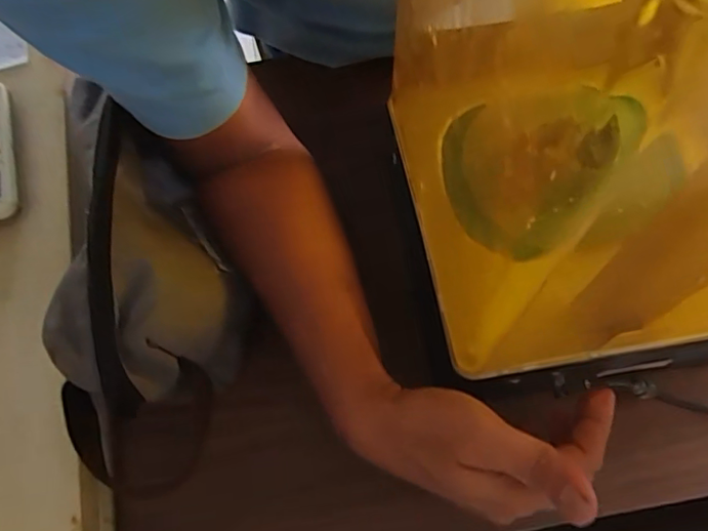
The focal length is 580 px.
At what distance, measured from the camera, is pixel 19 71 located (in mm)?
518

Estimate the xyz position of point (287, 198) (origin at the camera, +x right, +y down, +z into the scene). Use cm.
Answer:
(-4.8, -4.8, 41.8)

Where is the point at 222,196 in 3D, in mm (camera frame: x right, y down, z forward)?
(-95, -50, 420)

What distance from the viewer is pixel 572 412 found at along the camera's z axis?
38.0 centimetres

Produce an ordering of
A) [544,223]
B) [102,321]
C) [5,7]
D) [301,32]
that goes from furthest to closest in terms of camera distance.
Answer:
[301,32] > [544,223] > [102,321] > [5,7]

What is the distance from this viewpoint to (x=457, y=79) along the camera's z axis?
0.41m

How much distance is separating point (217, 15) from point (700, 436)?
44.5cm

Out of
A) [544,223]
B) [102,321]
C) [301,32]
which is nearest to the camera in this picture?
[102,321]

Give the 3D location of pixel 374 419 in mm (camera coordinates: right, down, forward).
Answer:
(12, 89, 329)

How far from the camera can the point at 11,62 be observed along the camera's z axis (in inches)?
20.59

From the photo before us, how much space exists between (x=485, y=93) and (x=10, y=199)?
36.8 centimetres

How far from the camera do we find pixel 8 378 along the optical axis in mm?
427

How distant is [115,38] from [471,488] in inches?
12.18

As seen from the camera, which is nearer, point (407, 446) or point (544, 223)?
point (407, 446)

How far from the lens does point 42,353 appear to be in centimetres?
44.0

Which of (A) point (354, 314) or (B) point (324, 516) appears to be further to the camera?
(B) point (324, 516)

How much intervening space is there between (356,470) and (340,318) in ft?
0.63

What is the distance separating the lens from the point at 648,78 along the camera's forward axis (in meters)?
0.38

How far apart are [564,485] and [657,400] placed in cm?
20.0

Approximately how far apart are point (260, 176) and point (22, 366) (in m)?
0.23

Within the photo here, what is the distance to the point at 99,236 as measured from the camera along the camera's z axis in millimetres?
337

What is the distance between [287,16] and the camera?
0.50 metres

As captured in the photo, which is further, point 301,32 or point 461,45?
point 301,32
